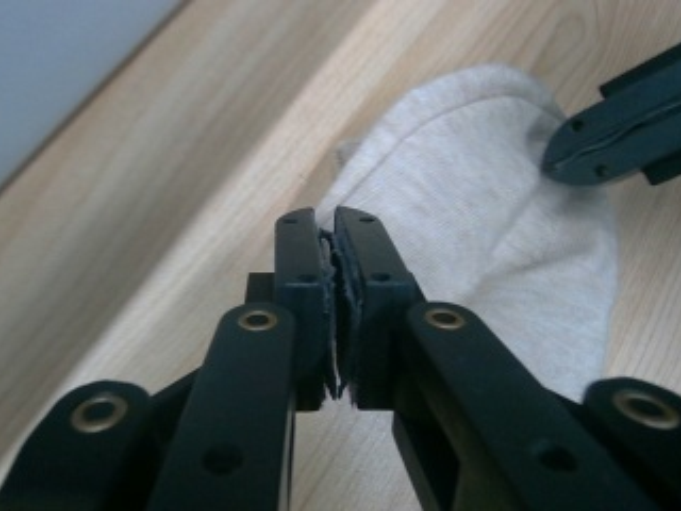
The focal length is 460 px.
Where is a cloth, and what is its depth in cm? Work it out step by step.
Pixel: (503, 235)
Edge pixels: (382, 119), (615, 287)
Span in pixels = √((615 - 382)² + (287 - 119)²) = 287 px
Physical span ≈ 7.1 cm
Depth = focal length · physical span / span in pixels = 460 · 7.1 / 287 = 11.4 cm
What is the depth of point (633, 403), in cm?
5.8
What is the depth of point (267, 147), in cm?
13.5
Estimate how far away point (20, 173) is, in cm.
12.2
